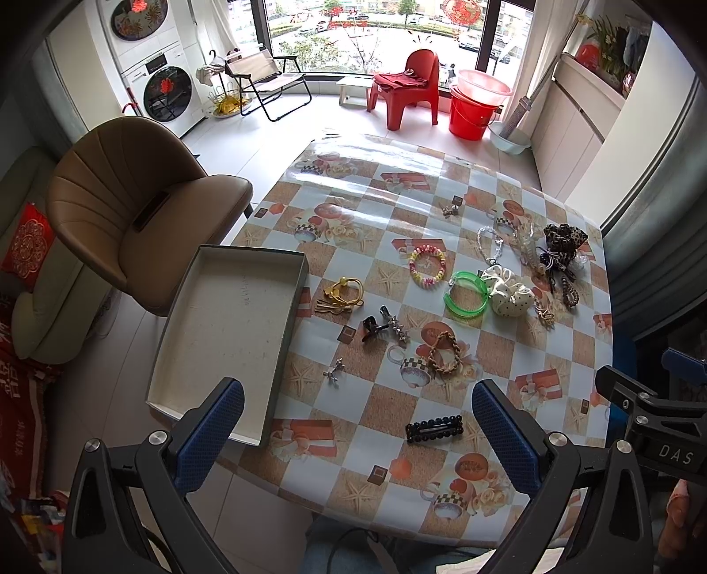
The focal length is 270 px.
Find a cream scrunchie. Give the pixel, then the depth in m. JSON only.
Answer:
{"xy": [507, 295], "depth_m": 0.380}

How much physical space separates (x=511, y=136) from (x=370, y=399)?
76.17 inches

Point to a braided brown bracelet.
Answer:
[443, 353]

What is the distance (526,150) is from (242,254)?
2.048m

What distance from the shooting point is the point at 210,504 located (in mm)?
699

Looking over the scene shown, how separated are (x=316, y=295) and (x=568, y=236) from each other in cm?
50.7

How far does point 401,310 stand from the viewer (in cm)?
41.0

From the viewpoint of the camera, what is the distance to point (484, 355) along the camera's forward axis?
0.376m

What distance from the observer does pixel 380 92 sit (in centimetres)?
138.4

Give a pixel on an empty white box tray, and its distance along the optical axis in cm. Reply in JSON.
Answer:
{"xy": [230, 336], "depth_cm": 38.7}

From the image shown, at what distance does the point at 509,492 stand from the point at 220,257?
2.009 ft

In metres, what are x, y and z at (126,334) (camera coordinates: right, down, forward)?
(-1.119, 0.154, 0.970)

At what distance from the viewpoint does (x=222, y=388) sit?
0.099 meters

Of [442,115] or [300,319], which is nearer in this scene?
[300,319]

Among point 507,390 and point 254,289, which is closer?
point 507,390

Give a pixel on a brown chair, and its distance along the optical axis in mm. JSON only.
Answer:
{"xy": [133, 208], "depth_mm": 687}

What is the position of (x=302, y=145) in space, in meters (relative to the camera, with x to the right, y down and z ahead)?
(-0.338, -0.966, 1.465)

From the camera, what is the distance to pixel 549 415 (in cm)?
32.9

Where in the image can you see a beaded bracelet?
(427, 266)

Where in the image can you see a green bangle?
(465, 294)

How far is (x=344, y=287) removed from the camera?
1.398 feet

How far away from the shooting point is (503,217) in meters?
0.484

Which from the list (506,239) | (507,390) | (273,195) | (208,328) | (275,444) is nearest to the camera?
(275,444)
